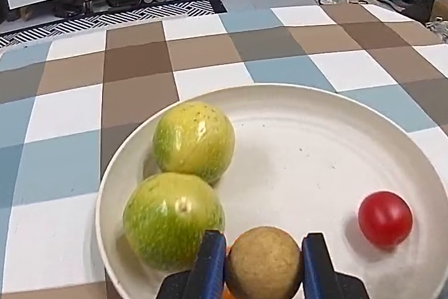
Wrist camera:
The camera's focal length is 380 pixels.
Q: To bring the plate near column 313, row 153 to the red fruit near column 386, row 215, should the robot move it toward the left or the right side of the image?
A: right
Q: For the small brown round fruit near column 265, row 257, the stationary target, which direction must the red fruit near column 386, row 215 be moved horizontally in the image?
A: left
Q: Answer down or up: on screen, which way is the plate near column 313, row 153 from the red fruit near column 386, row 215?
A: up
